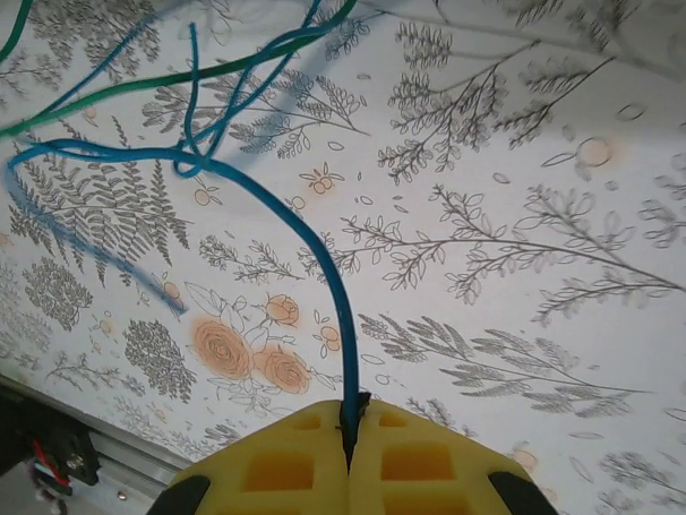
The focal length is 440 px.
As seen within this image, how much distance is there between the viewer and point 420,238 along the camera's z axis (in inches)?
6.62

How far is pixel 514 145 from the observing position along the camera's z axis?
0.462 ft

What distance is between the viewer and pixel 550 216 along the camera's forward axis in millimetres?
145

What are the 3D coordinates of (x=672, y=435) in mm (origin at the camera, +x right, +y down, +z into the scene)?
(119, 64, 158)

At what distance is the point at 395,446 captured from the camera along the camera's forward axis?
72 mm

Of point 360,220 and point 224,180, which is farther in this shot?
point 224,180

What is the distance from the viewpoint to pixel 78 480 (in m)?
0.42

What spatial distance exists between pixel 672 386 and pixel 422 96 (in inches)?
5.17

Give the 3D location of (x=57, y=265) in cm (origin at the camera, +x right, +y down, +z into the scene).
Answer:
(-18.5, 0.5, 28.3)

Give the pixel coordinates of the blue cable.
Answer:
(316, 243)

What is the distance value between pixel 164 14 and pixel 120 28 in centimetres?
2.7

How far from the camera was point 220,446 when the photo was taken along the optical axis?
0.952ft

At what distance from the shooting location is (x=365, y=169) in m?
0.17

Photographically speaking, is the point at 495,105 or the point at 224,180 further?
the point at 224,180

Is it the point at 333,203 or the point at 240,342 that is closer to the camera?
the point at 333,203

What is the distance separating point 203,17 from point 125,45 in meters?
0.05

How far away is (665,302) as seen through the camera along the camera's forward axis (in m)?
0.14

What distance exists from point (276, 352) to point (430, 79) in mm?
151
